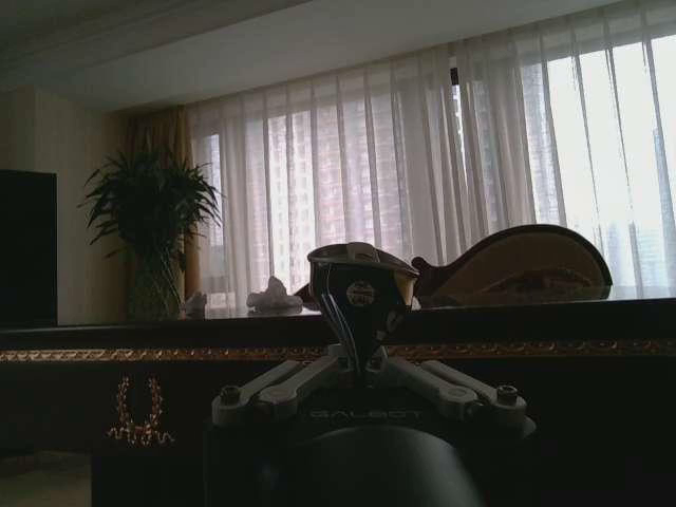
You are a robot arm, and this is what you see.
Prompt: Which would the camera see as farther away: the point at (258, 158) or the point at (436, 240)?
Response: The farther one is the point at (258, 158).

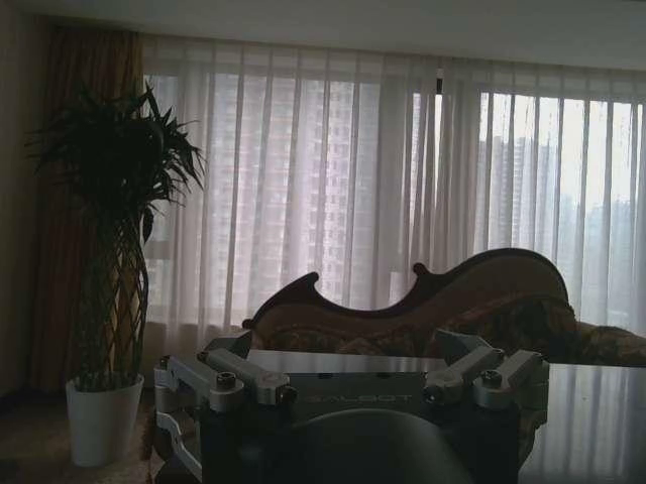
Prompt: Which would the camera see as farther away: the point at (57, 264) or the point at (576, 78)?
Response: The farther one is the point at (576, 78).

